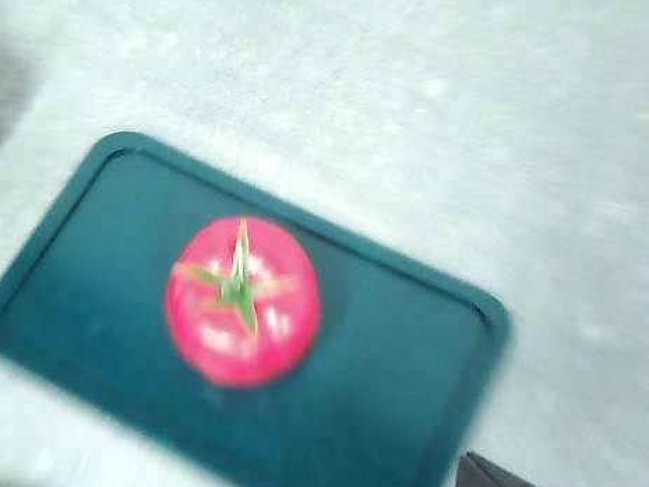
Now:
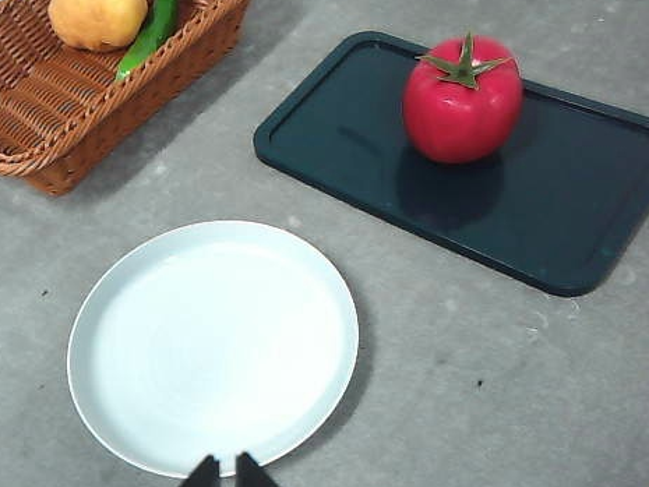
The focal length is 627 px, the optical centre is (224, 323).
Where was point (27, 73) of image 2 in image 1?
out of view
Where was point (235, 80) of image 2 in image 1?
out of view
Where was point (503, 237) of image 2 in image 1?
[307, 486]
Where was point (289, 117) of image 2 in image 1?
[27, 281]
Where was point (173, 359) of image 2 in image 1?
out of view
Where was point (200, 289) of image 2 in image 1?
out of view
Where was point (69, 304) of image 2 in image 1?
out of view
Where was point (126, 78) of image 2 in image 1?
out of view
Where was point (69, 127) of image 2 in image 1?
out of view
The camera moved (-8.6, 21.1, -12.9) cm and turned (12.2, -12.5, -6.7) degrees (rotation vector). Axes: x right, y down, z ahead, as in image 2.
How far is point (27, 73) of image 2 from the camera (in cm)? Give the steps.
Same point in image 1: out of view, so can't triangulate
Depth by eye ≈ 59.1 cm
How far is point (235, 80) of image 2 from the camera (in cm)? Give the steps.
Same point in image 1: out of view, so can't triangulate
Depth by eye ≈ 54.6 cm
